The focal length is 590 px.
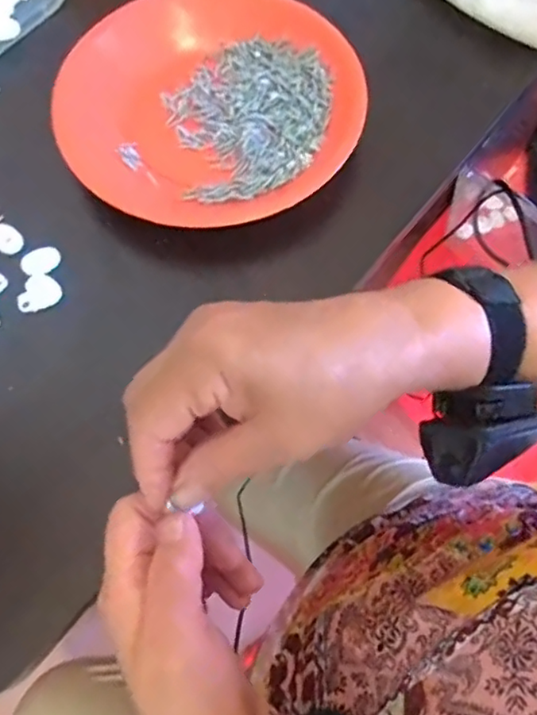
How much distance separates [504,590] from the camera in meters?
0.238

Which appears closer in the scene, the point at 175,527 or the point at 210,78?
the point at 175,527

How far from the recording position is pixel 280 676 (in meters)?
0.368

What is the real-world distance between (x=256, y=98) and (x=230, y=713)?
35.4 cm

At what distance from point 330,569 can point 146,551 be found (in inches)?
7.60

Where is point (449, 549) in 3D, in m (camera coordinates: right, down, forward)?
(0.108, 0.115, 0.348)

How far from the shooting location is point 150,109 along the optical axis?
0.399m

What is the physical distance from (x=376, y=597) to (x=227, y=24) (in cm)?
39.1

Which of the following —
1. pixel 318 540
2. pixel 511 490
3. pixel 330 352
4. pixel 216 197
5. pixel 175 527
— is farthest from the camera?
pixel 318 540

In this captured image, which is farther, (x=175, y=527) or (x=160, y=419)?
(x=175, y=527)

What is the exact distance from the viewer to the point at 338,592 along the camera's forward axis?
1.213 ft

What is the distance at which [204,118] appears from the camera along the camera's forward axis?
39.5 cm

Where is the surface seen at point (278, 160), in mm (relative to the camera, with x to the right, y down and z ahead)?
(6, -125, 375)

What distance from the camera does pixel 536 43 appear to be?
1.336 ft

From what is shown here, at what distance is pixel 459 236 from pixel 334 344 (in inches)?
21.08

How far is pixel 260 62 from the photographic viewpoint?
0.408 m

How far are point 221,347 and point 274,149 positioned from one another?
0.206m

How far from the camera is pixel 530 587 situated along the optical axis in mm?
229

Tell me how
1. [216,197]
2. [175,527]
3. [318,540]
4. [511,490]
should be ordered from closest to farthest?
[175,527], [216,197], [511,490], [318,540]

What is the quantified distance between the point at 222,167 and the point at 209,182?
1.4 cm

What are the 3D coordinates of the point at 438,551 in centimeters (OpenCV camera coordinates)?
(10.1, 11.6, 34.9)

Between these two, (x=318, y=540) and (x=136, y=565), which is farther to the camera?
(x=318, y=540)

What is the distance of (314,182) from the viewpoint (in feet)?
1.182
